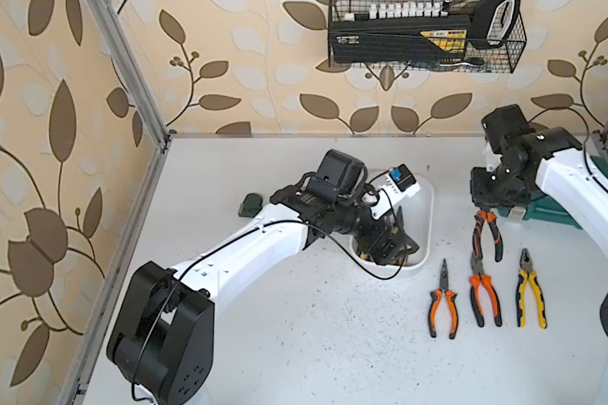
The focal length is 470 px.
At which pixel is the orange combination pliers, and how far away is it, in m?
(478, 277), 0.962 m
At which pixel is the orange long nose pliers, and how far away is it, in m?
(436, 294), 0.937 m
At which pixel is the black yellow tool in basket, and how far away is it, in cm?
(456, 29), 82.5 cm
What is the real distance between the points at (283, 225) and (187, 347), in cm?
18.9
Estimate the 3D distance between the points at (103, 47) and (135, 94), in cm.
14.1
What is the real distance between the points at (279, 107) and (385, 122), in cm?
27.7
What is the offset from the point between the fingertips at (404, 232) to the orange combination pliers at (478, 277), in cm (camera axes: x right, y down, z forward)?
16.4, 10.5, 12.2
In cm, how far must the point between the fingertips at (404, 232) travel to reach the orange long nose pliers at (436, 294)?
18.3
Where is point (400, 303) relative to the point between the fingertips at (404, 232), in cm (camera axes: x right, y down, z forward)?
0.3, 15.4, 10.4
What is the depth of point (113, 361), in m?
0.491
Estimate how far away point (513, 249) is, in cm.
101.9
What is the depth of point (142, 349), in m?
0.479
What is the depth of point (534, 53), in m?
1.073
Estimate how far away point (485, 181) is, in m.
0.822
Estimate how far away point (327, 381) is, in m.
0.846
